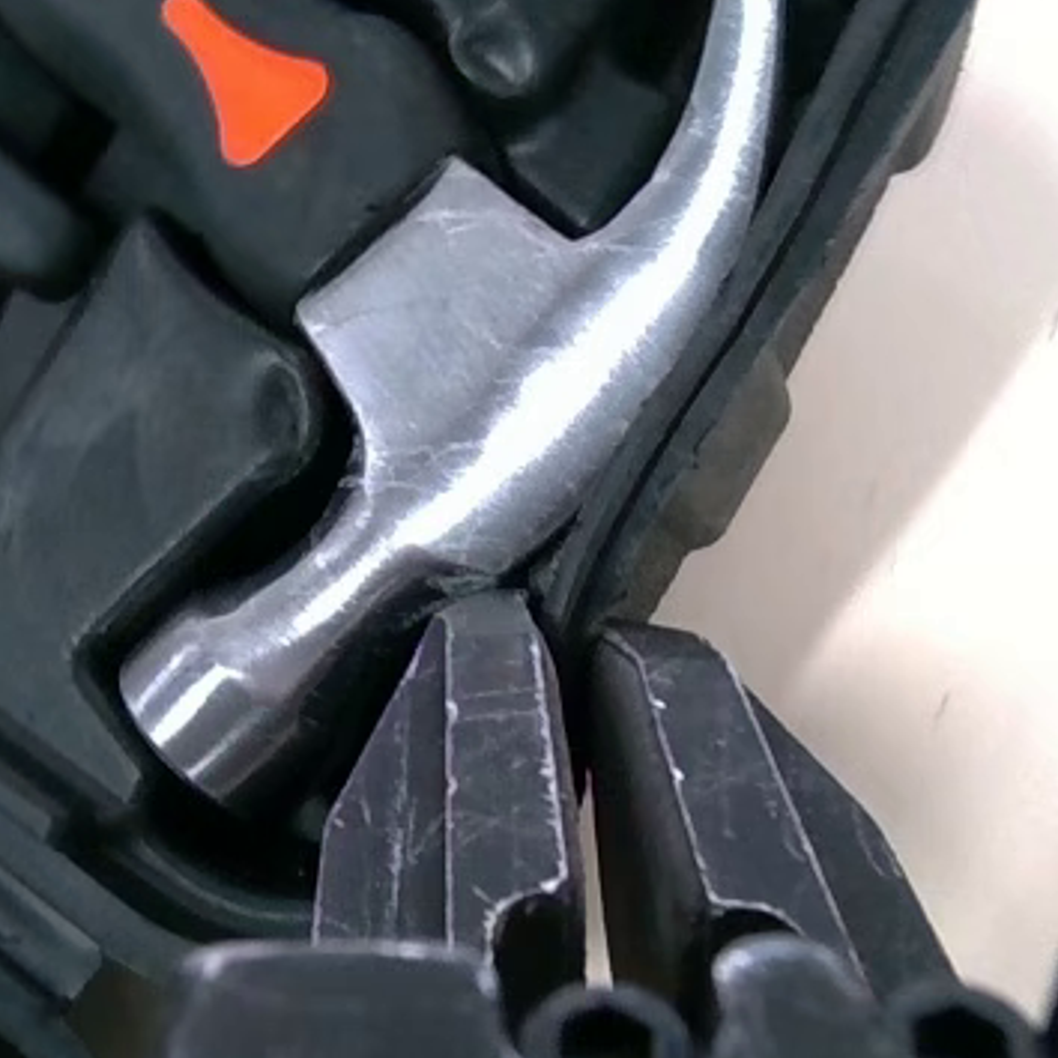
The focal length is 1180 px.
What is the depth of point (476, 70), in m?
0.107
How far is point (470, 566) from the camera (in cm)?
10.8
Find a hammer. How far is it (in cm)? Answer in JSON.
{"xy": [521, 372], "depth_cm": 10.6}
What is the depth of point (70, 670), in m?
0.116
